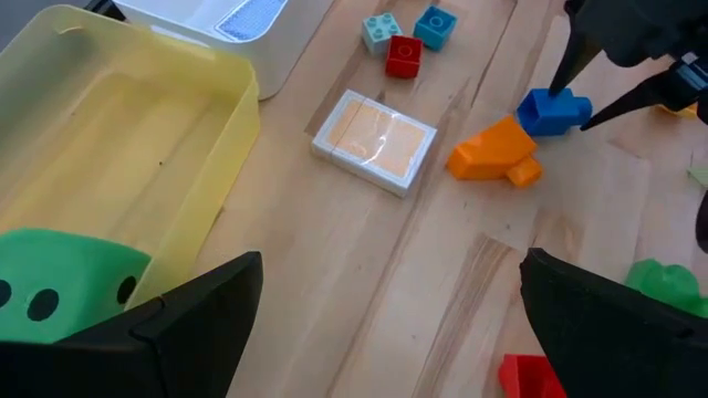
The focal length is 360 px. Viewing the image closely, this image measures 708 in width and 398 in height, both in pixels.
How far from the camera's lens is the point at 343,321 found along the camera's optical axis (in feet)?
0.90

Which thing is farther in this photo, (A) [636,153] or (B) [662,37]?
(A) [636,153]

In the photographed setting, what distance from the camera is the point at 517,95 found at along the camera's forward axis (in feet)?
1.17

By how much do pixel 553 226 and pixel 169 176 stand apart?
13.16 inches

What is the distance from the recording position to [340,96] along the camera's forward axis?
0.35m

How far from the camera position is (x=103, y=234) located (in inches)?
11.26

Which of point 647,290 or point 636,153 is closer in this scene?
point 647,290

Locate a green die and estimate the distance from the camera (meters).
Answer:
(55, 275), 0.194 meters

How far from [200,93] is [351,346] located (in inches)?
10.26

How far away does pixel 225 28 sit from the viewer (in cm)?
34.2

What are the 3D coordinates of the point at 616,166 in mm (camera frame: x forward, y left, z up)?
(333, -244, 34)

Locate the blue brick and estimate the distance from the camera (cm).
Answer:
[553, 111], 31.3 cm

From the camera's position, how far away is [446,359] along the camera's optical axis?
0.876ft

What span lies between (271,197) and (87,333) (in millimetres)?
247

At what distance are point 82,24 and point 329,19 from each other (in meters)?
0.22

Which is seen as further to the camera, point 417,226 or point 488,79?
point 488,79

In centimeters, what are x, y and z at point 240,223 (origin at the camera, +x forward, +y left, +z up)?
(29.6, 9.6, -1.7)

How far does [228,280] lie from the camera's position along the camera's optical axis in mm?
84

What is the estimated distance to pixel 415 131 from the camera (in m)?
0.31
